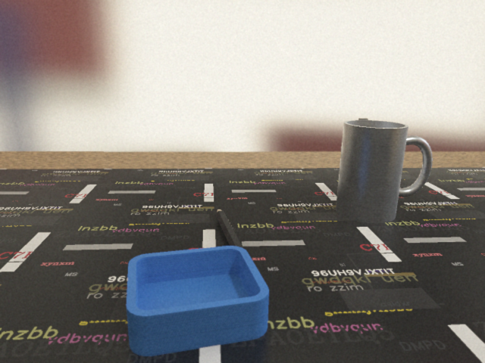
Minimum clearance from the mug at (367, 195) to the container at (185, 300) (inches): 6.8 in
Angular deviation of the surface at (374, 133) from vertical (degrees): 0°
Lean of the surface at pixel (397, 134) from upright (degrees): 0°
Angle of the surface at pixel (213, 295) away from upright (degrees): 90°
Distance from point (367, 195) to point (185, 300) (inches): 9.0 in
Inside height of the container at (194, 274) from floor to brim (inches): 0.8 in
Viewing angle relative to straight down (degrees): 73°
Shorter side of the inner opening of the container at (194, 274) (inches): 2.5 in
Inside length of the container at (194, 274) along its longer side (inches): 2.9 in
